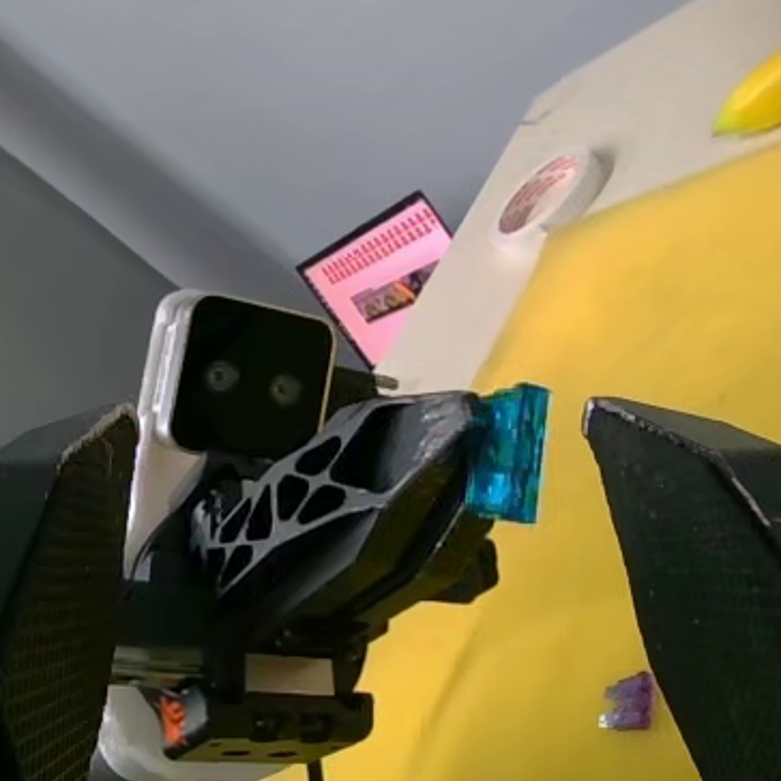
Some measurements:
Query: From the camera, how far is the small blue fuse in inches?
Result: 4.4
